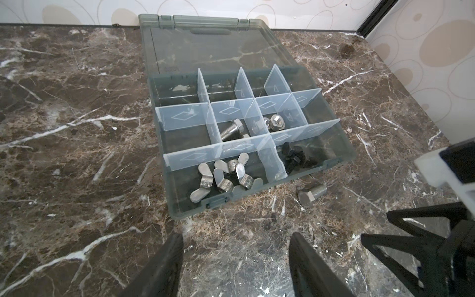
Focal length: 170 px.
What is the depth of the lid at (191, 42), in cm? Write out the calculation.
True size ≈ 30.5 cm
Opposite edges: (144, 45), (275, 37)
Size in the image = √((275 − 144)² + (45 − 37)²) = 131 px
Distance = focal length × true size / size in the image = 170 × 30.5 / 131 = 39.6 cm
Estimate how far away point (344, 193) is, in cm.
29.9
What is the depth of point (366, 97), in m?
0.432
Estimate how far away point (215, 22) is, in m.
0.401
